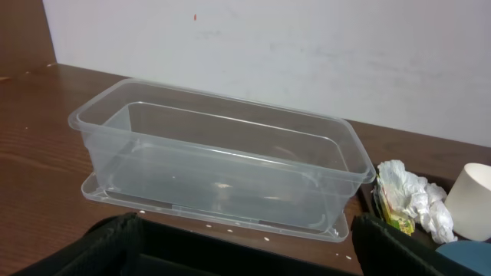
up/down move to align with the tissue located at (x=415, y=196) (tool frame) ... 15.1 centimetres down
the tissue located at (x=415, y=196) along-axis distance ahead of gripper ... 20.2 centimetres
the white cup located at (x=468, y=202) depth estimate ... 31.1 centimetres
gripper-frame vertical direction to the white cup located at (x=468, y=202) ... down
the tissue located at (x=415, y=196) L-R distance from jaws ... 23.4 centimetres to the right
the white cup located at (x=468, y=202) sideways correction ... 28.0 centimetres to the right
